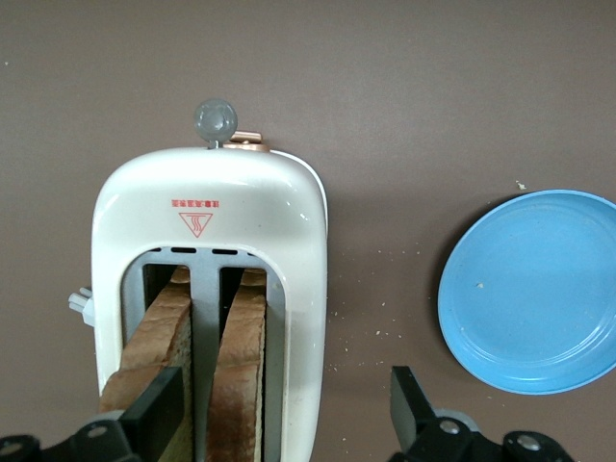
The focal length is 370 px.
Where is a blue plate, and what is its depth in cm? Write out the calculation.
Position in the image: (526, 293)
Edges: (526, 194), (526, 393)
Apparent size = 393 - 194 = 199 px
True size: about 19.2 cm
Distance from the camera = focal length * true size / apparent size = 370 * 19.2 / 199 = 35.7 cm
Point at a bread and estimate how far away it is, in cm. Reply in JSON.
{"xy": [159, 344], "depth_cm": 16.7}
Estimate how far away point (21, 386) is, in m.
0.39
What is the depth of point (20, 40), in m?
0.32
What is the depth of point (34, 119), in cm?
33.4
